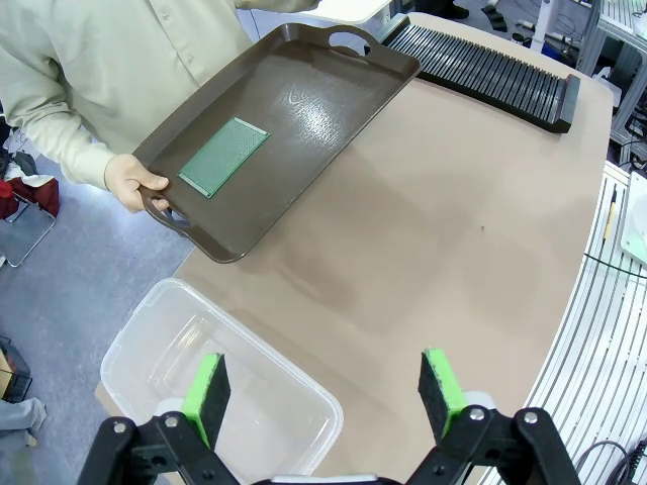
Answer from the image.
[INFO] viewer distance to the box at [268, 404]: 499 mm
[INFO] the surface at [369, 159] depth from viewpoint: 651 mm
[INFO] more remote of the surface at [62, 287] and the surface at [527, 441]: the surface at [62, 287]
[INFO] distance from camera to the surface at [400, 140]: 657 mm
